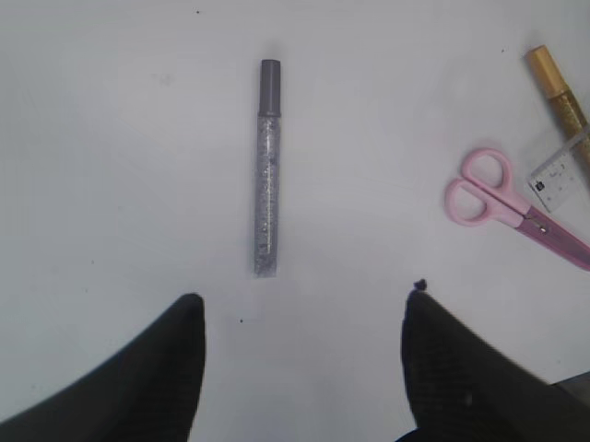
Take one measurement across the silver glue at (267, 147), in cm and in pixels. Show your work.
Actual size ~ 12.7 cm
Edge pixels: (264, 276), (270, 59)
Size in the image = sqrt((270 - 264)**2 + (276 - 59)**2) = 217 px
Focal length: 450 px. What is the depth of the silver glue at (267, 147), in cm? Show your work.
Distance = focal length * actual size / size in the image = 450 * 12.7 / 217 = 26.3 cm
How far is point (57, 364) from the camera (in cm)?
27.0
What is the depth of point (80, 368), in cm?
27.3
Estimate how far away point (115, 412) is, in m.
0.068
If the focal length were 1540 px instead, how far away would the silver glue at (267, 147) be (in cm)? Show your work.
Distance = focal length * actual size / size in the image = 1540 * 12.7 / 217 = 90.1 cm
